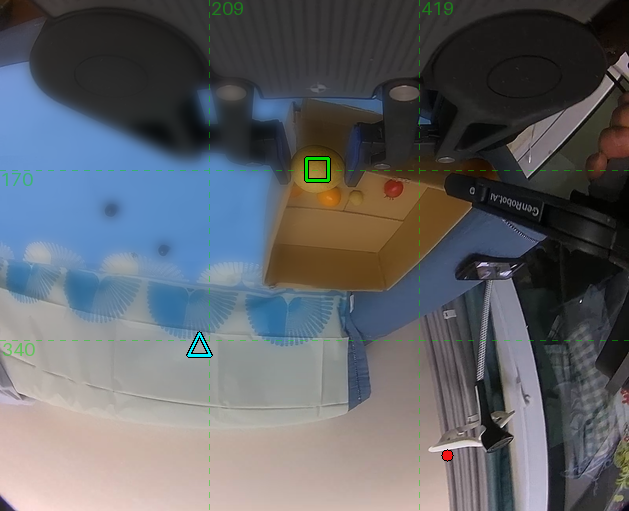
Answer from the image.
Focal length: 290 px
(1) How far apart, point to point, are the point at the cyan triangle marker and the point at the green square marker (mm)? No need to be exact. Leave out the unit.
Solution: 782
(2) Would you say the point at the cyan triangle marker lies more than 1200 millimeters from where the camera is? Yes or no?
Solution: No
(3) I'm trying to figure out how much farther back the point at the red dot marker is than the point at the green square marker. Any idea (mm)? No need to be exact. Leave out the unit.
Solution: 816
